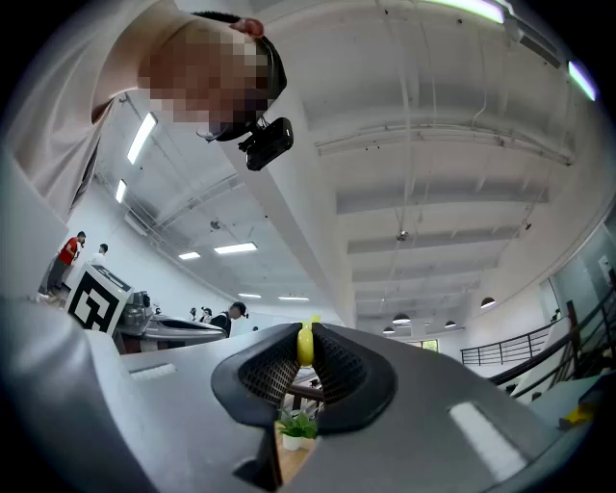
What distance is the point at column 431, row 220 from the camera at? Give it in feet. 8.2 feet
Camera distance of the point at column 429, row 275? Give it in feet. 12.0 feet
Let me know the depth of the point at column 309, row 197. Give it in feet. 4.6 feet
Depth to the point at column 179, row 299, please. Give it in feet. 14.1 feet
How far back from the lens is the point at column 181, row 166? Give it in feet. 6.4 feet
